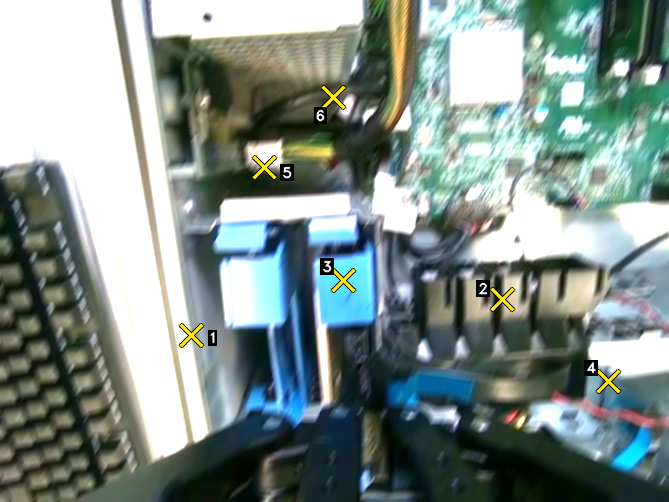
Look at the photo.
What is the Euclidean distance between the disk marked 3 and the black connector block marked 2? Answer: About 4.5 in.
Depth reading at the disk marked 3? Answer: About 6.0 in.
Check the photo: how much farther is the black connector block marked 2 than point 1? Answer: About 3.0 in.
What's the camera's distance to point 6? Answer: About 7.5 in.
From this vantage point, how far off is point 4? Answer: About 8.8 in.
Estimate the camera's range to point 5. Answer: About 8.4 in.
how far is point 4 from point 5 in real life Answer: About 8.7 in.
